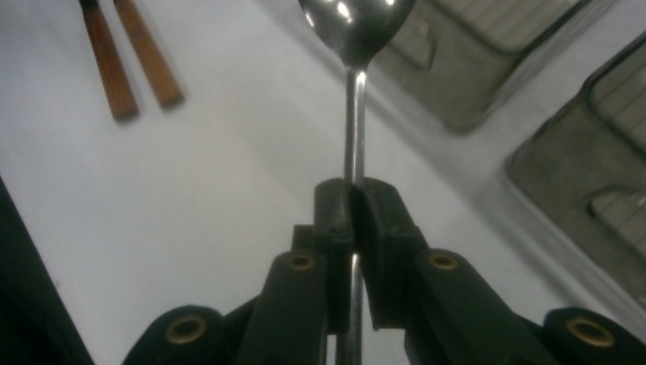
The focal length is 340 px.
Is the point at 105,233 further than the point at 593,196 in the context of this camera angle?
Yes

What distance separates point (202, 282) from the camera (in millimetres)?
193

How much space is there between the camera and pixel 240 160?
0.211m

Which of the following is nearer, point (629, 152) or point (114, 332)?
point (629, 152)

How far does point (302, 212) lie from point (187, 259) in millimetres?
73

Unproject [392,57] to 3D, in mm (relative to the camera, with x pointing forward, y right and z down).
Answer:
(191, 39, -69)

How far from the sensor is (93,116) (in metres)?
0.233

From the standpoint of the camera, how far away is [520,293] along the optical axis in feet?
0.562

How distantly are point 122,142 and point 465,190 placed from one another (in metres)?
0.216

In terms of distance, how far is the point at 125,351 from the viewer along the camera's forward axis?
188 millimetres

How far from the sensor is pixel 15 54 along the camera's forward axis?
0.845ft

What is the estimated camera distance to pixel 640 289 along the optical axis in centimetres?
15.1

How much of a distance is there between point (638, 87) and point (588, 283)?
100 millimetres

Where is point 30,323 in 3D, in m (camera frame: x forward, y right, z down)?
(0.213, -0.184, 0.088)

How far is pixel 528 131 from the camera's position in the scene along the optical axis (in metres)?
0.193

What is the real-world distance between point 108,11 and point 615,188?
0.329m

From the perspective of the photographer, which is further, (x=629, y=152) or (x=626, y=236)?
(x=626, y=236)

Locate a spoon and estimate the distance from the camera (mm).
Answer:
[354,22], 82 mm
